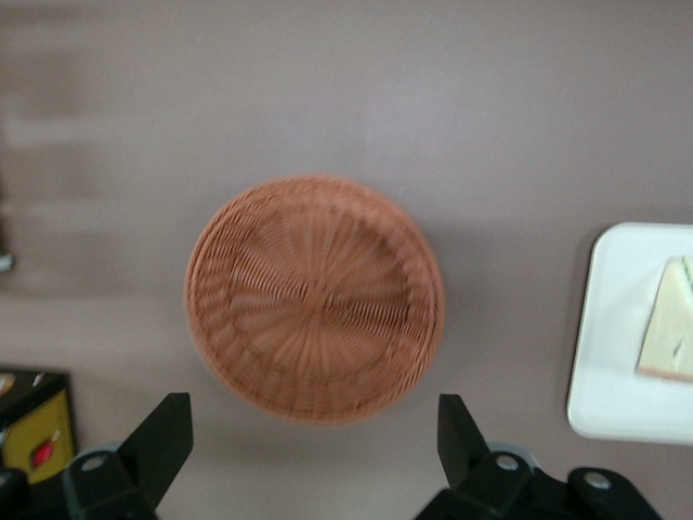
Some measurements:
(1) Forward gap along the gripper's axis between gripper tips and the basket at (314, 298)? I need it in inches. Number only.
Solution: 14
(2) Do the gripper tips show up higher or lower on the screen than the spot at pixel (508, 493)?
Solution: higher
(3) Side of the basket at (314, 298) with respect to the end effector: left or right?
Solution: left
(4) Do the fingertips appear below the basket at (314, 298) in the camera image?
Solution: yes
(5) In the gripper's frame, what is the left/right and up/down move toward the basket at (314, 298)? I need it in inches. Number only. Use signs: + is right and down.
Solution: -1, 2
